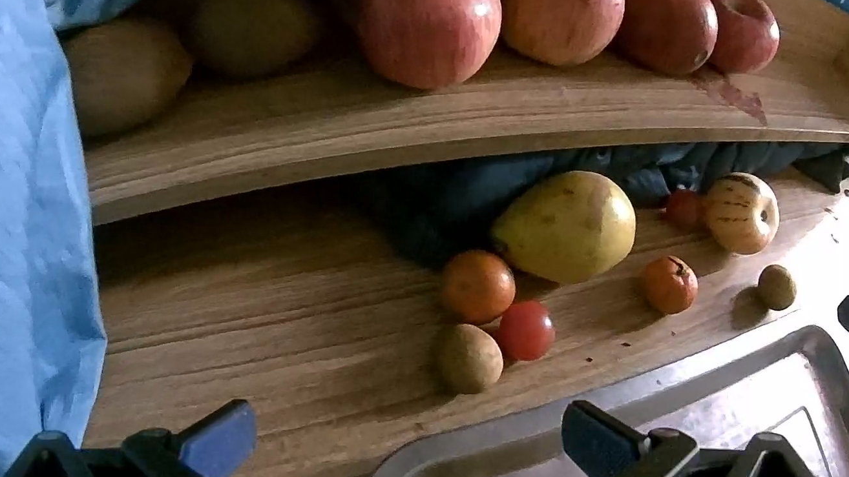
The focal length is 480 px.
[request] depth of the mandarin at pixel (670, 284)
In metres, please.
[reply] 0.210
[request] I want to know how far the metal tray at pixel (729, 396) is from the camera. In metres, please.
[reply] 0.199
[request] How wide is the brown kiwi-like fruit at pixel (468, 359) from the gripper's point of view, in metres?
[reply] 0.028
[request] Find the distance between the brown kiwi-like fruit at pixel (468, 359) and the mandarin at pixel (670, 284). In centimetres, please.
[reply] 11.2
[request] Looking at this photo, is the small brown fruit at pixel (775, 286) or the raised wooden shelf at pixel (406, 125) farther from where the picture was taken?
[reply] small brown fruit
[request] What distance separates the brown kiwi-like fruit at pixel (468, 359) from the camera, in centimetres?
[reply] 18.4
